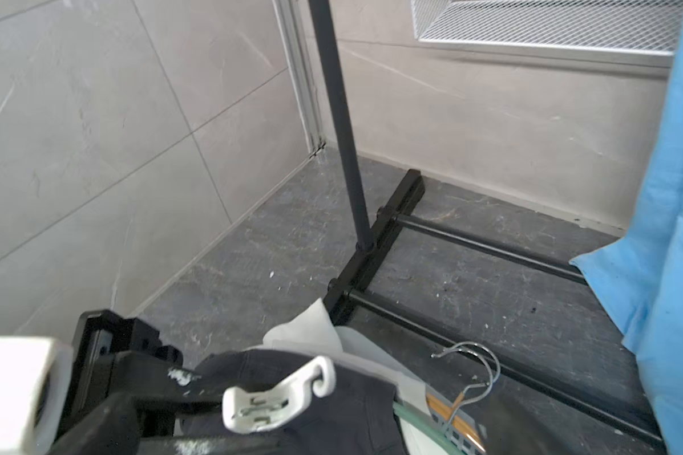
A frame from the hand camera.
How far the fingers are from the white clothespin at (255, 413)?
Answer: 8.0 cm.
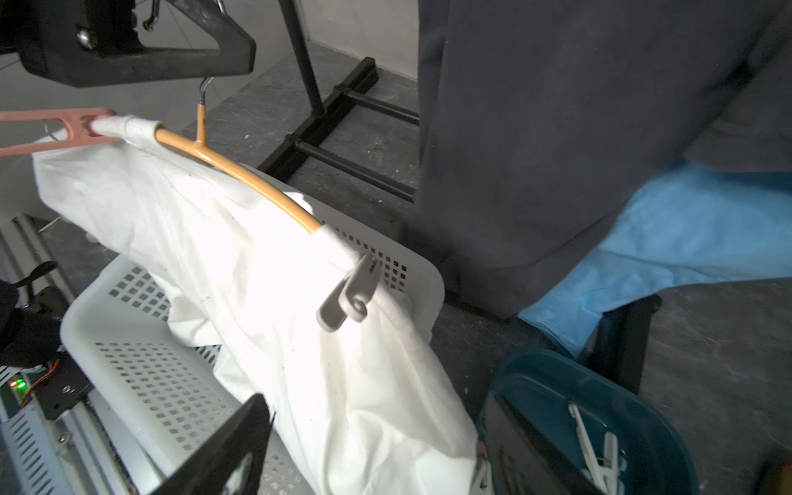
How far the fingers are from the pink clothespin at (75, 119)?
Answer: 27.6 cm.
